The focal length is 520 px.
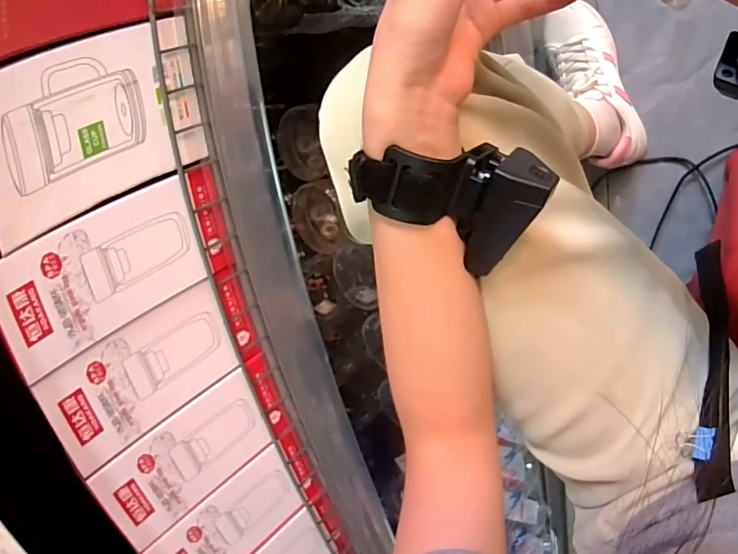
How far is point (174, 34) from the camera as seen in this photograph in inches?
13.29

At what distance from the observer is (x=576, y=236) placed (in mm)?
311

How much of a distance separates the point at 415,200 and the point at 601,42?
0.55m

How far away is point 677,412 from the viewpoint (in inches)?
13.07

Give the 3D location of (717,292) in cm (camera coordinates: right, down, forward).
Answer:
(30.9, 1.2, 38.6)

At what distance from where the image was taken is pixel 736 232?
0.42 meters

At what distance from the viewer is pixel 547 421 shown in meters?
0.35

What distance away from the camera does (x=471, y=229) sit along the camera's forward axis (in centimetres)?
26.9

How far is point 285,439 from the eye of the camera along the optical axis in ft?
1.56

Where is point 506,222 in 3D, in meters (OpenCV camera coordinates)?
(0.071, -0.029, 0.259)

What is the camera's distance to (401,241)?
26.2cm

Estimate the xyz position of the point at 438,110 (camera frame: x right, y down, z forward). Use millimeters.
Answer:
(30, -78, 233)

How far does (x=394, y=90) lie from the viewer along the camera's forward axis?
0.713ft
